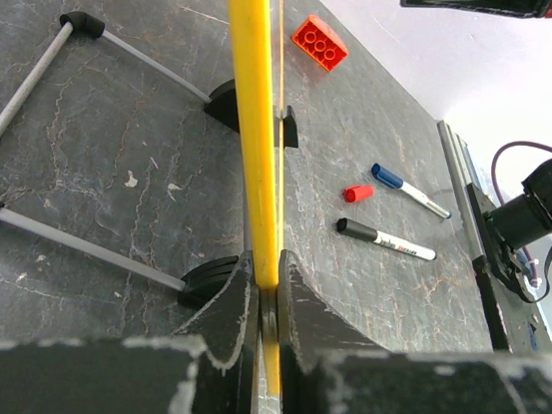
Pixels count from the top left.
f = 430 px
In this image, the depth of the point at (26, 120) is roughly 20 centimetres.
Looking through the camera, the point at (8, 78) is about 20 centimetres away.
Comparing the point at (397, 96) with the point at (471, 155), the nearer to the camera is the point at (397, 96).
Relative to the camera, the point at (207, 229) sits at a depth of 24 centimetres.
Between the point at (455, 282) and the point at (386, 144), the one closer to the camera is the point at (455, 282).
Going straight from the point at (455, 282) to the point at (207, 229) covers 30 centimetres.
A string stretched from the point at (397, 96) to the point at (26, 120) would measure 60 centimetres.
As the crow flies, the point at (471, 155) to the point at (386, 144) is 38 centimetres.
